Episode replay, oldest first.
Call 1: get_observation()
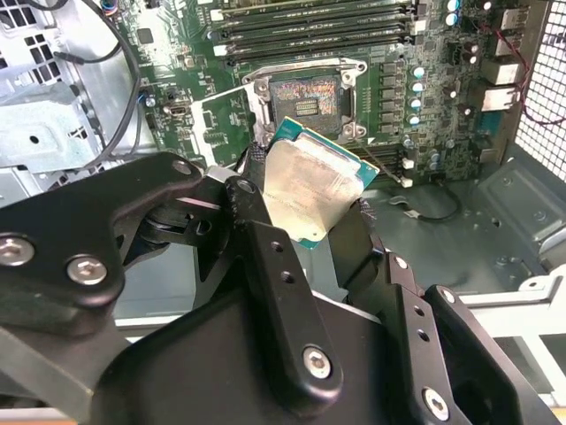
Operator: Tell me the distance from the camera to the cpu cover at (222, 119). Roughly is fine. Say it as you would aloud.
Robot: twelve inches
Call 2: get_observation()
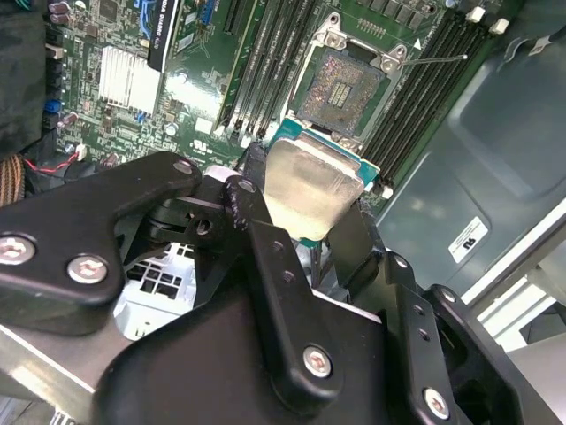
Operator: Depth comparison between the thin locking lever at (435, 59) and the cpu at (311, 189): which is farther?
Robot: the thin locking lever
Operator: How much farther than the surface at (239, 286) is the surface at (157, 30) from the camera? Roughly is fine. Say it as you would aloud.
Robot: five inches
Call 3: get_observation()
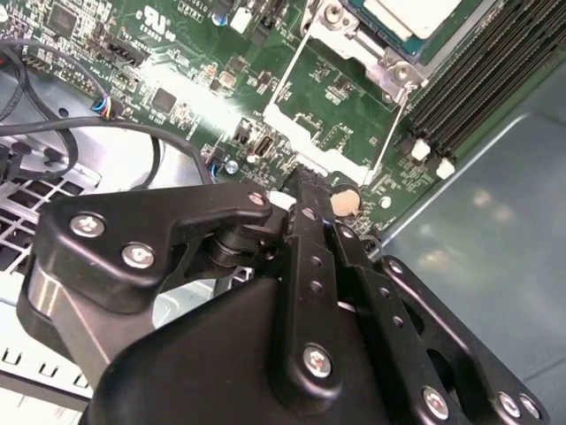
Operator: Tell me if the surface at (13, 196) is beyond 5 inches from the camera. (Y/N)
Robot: Y
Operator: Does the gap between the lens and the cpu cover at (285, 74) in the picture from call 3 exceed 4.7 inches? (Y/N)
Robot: Y
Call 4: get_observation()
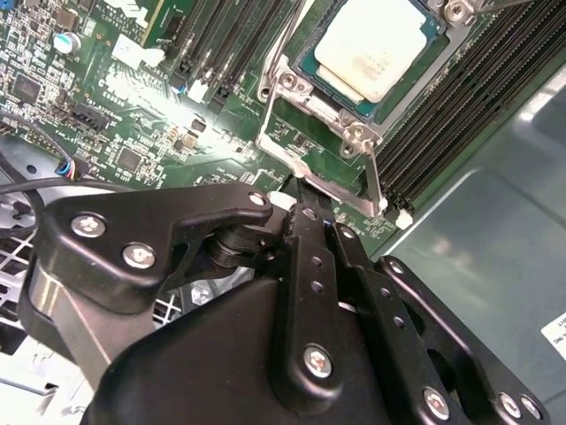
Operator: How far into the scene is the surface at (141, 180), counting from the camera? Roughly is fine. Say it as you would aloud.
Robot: eight inches
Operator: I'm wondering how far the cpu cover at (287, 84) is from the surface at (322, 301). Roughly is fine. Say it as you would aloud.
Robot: five inches
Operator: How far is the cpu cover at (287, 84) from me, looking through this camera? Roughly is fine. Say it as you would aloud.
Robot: seven inches
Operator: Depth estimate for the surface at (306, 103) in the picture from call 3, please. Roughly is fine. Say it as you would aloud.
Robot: eight inches
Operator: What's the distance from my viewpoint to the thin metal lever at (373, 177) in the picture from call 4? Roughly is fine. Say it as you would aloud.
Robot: seven inches
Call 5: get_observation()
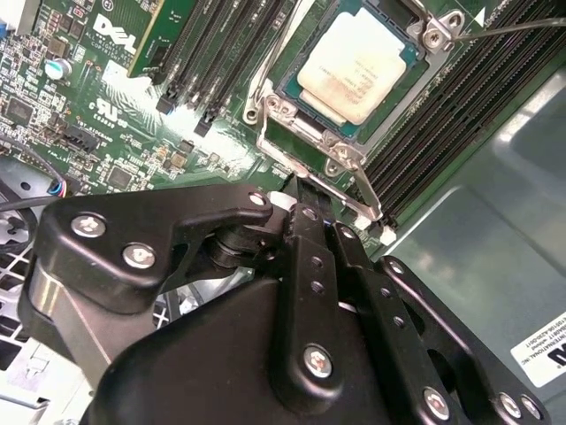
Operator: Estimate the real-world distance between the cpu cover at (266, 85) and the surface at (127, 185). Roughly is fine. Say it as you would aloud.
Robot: four inches
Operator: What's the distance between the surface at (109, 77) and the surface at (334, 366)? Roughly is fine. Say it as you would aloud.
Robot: seven inches
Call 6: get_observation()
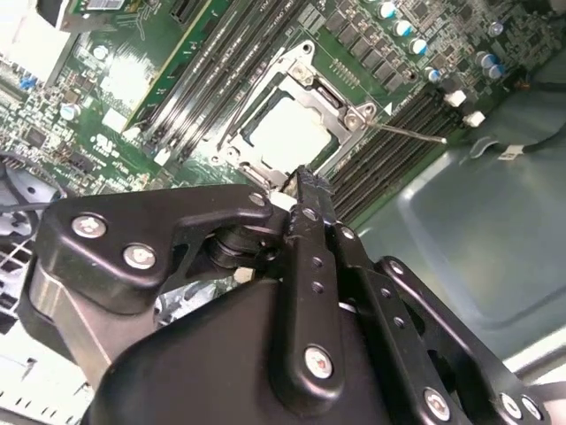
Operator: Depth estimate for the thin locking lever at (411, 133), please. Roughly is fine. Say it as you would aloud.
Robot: nine inches
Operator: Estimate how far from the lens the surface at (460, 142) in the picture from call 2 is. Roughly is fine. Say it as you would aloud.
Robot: ten inches
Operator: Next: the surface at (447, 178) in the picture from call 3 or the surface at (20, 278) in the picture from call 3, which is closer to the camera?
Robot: the surface at (20, 278) in the picture from call 3
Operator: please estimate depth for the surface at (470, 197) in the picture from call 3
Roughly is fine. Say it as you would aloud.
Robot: eight inches
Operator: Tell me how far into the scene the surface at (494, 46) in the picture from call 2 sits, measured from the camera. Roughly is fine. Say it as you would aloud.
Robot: ten inches
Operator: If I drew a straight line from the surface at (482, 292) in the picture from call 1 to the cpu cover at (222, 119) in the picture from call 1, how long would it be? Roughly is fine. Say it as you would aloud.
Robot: ten inches
